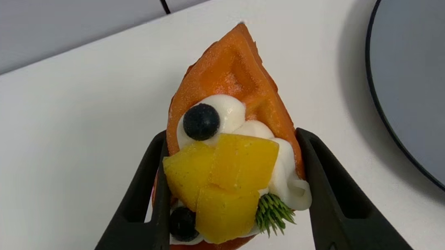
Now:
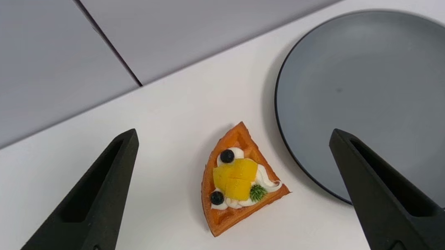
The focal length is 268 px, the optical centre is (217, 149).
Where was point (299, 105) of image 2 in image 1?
[397, 63]
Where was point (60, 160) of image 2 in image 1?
[62, 107]
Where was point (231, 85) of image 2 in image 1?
[297, 31]
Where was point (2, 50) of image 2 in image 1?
out of view
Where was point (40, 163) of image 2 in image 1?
[37, 109]
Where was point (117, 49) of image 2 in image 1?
out of view
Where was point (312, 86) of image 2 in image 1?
[418, 39]
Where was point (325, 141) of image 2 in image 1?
[432, 119]
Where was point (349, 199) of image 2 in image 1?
out of view
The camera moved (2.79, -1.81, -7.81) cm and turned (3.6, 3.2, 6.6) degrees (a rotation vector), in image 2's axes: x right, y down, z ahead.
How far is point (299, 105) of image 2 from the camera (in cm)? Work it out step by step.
Same point in image 1: (397, 63)
Lens distortion: small
With the camera's turn undone = (397, 63) rotated by (-3.6, -3.2, -6.6) degrees = (363, 66)
Disparity in x = 363 - 299 = 64 px
Pixels from centre = 363 - 217 = 146 px
Depth = (focal length * move right - pixels from centre * move ahead) / disparity = (268 * 2.79 - 146 * (-7.81)) / 64 = (747.72 - (-1140.26)) / 64 = 1887.98 / 64 = 29.5 cm
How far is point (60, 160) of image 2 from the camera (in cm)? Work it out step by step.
Same point in image 1: (62, 107)
Lens distortion: small
With the camera's turn undone = (62, 107) rotated by (-3.6, -3.2, -6.6) degrees = (39, 142)
Disparity in x = 39 - 60 = -21 px
Pixels from centre = 39 - 217 = -178 px
Depth = (focal length * move right - pixels from centre * move ahead) / disparity = (268 * 2.79 - (-178) * (-7.81)) / (-21) = (747.72 - 1390.18) / (-21) = -642.46 / (-21) = 30.6 cm
